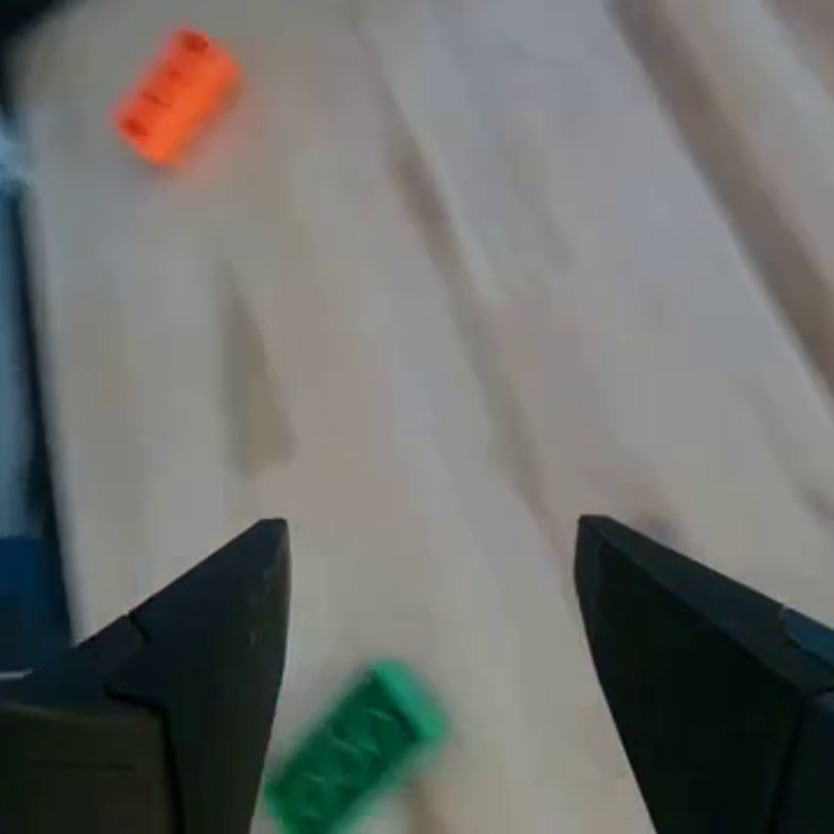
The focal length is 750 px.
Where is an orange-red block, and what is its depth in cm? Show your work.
Pixel: (184, 91)
Edges: (138, 150), (217, 44)
Size in the image = sqrt((217 - 138)^2 + (150 - 44)^2) = 132 px
Physical size: about 6.4 cm
Depth = focal length * physical size / size in the image = 750 * 6.4 / 132 = 36.4 cm
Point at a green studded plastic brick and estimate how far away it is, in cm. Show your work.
Pixel: (360, 754)
Edges: (319, 725), (389, 789)
Size in the image = sqrt((389 - 319)^2 + (789 - 725)^2) = 95 px
Physical size: about 3.1 cm
Depth = focal length * physical size / size in the image = 750 * 3.1 / 95 = 24.5 cm
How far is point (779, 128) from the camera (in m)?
0.25
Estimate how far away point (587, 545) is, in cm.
10.0
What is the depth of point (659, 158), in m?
0.27
